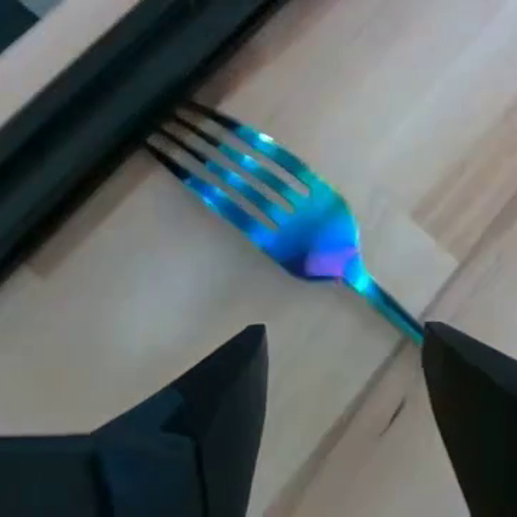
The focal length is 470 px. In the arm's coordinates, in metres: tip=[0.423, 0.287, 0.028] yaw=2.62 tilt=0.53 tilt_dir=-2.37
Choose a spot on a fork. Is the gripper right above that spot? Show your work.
Fork: at (312, 241)
Going straight down, the gripper lands at: (333, 345)
Gap right in the image ≈ -0.006 m
Gap up in the image ≈ 0.027 m
Image right, in the arm's axes = (cos(yaw), sin(yaw)) = (cos(2.62), sin(2.62)) = (-0.867, 0.498)
Image up, in the arm's axes = (-sin(yaw), cos(yaw)) = (-0.498, -0.867)
Move = gap right · image right + gap up · image up = -0.006 · (-0.867, 0.498) + 0.027 · (-0.498, -0.867) = (-0.008, -0.026) m
New position = tip + move = (0.423, 0.287) + (-0.008, -0.026) = (0.415, 0.261) m
Distance to move = √((-0.008)² + (-0.026)²) = 0.027 m
Lined up (within 0.02 m)? 0.027 ≥ 0.02, so no
